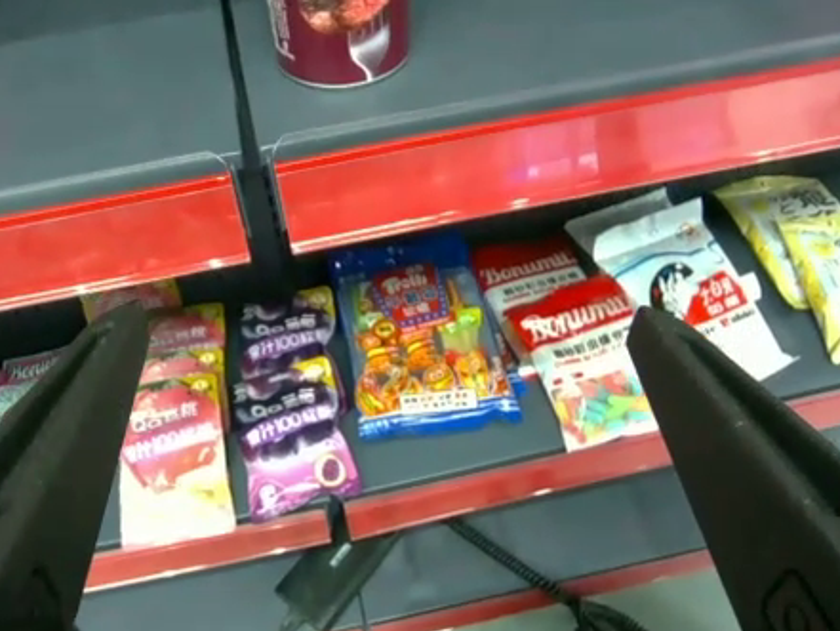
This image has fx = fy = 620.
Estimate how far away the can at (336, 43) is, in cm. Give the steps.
Physical size ≈ 6.1 cm
Edge pixels: (275, 43), (408, 43)
Apparent size = 408 - 275 = 133 px
Depth = focal length * physical size / apparent size = 620 * 6.1 / 133 = 28.4 cm
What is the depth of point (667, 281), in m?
0.669
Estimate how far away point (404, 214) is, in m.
0.278
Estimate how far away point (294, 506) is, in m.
0.604
